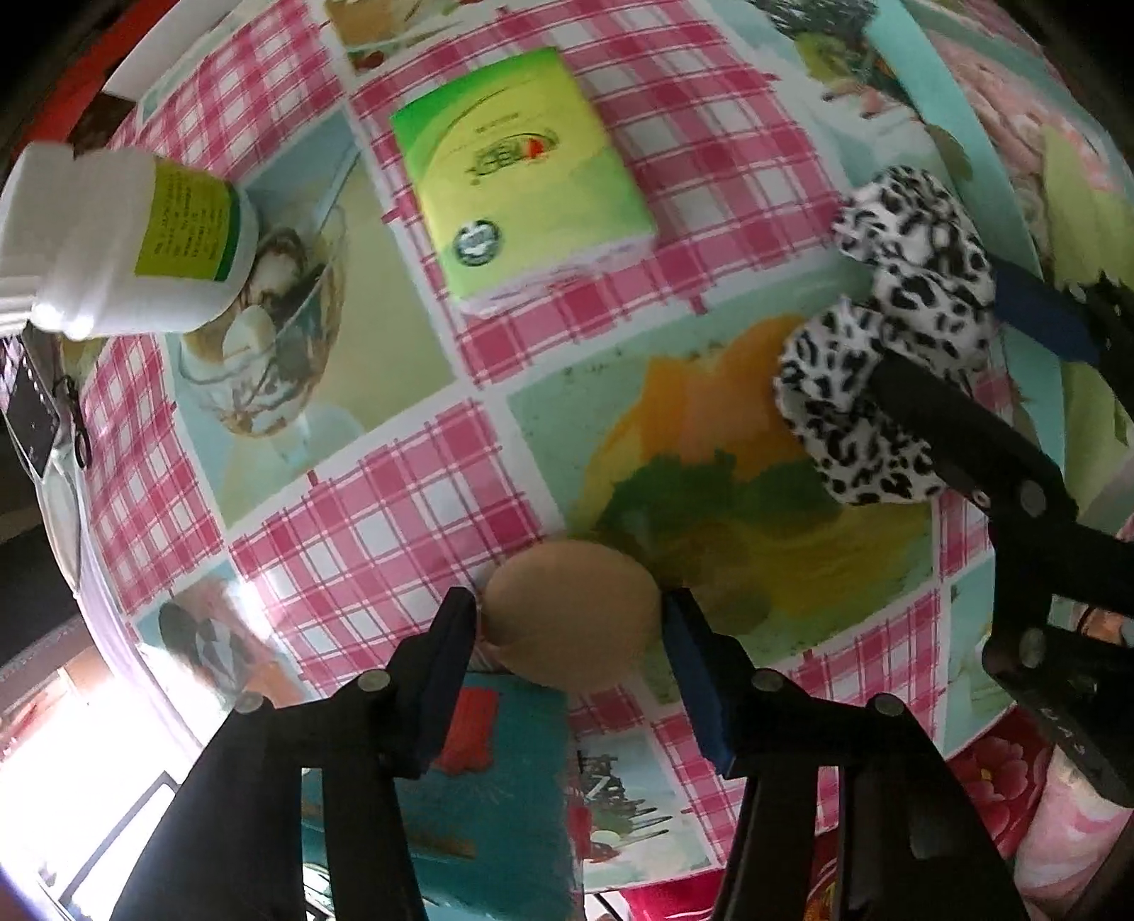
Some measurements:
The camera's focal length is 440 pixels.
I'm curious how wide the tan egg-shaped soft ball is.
1.9 in.
